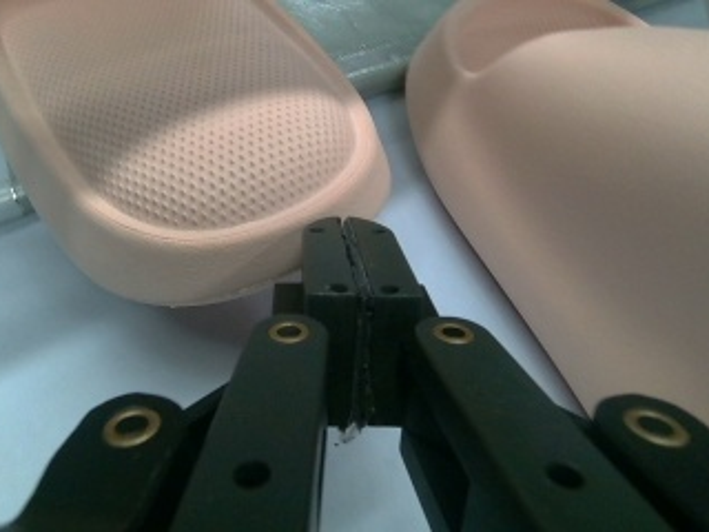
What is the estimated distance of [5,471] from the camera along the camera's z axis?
10.4 cm

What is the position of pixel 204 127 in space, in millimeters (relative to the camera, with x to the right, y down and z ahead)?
(-35, -33, 111)

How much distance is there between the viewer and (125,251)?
0.091 m

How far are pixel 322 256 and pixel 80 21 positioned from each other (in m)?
0.111

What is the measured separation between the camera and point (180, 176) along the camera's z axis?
0.328 feet

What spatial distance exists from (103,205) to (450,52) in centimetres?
11.1

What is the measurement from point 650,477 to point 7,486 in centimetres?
12.4

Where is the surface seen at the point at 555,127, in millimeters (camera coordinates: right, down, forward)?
(48, -33, 120)

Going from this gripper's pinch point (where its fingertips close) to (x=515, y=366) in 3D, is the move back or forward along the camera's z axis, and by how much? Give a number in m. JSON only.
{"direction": "back", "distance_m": 0.042}

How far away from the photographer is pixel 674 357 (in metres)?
0.106

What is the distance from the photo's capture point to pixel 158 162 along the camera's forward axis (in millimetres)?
101

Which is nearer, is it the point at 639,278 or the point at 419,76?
the point at 639,278

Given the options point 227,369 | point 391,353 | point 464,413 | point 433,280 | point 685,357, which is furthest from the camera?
point 433,280

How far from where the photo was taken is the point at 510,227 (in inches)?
5.34

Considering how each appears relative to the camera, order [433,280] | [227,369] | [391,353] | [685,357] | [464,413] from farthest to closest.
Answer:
1. [433,280]
2. [227,369]
3. [685,357]
4. [391,353]
5. [464,413]

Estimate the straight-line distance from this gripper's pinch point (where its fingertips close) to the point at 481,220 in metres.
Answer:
0.051

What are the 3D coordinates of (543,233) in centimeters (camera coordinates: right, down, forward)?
(4.8, -0.8, 12.7)

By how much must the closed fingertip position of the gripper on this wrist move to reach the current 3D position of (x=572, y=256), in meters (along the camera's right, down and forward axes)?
(0.053, -0.004, 0.009)

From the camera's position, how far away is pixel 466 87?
14.2cm

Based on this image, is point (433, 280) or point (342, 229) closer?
point (342, 229)

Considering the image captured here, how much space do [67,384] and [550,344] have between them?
0.420ft

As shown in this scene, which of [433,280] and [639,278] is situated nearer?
[639,278]

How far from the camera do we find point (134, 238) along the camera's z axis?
90 mm

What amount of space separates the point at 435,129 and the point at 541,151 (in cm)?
3.9

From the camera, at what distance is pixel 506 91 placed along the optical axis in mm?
132

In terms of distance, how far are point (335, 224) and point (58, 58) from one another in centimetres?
9.0

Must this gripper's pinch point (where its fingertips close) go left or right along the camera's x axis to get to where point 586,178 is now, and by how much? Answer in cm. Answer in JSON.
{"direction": "right", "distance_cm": 5.3}
